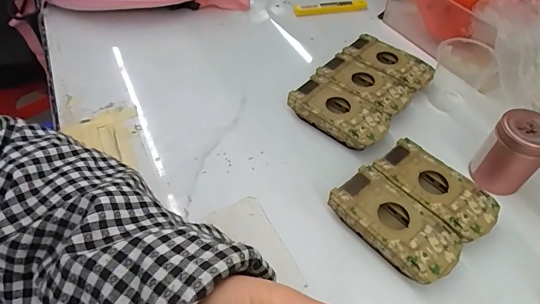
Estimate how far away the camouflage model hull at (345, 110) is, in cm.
36.8
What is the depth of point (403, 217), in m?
0.277
